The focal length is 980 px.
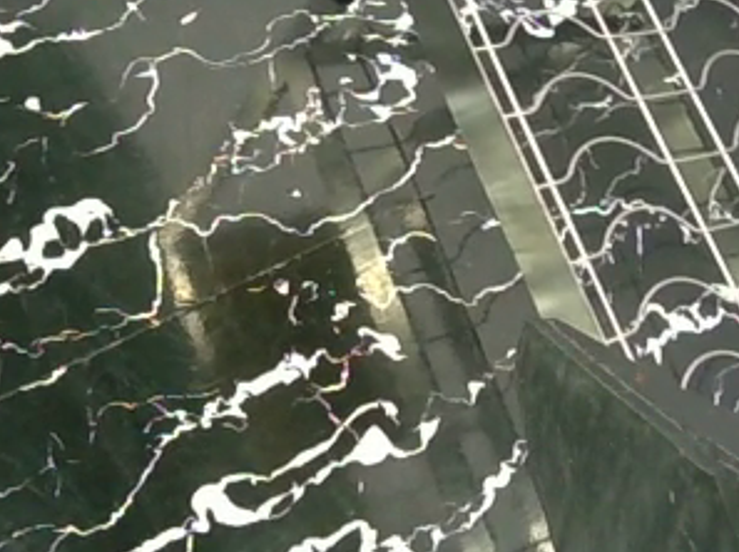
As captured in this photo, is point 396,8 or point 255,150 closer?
point 255,150

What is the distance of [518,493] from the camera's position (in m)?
0.45

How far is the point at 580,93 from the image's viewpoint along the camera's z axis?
0.57 meters

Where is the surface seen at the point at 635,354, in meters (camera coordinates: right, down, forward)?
(0.134, 0.039, 0.516)

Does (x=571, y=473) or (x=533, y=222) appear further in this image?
(x=533, y=222)

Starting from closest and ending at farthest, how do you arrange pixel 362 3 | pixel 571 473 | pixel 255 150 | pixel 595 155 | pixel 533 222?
pixel 571 473, pixel 533 222, pixel 255 150, pixel 362 3, pixel 595 155

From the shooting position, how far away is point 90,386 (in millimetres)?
381

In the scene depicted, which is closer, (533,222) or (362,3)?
(533,222)

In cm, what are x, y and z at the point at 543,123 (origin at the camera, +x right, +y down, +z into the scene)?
(9.5, -8.5, 54.9)

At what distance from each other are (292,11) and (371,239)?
130 millimetres

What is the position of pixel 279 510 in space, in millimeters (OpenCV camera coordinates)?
(-37, 95, 399)

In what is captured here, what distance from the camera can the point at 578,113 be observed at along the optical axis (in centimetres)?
56.4

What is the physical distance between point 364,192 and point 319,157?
0.091ft

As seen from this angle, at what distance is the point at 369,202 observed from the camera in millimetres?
476

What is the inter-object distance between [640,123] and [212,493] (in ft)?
1.13

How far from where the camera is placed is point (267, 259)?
1.438ft

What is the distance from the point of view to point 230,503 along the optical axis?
391mm

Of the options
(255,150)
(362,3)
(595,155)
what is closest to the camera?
(255,150)

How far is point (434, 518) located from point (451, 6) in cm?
22.6

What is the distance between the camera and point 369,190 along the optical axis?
47.9cm

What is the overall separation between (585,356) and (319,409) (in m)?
0.31

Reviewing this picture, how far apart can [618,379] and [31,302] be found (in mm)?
312

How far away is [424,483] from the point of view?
43.4 centimetres
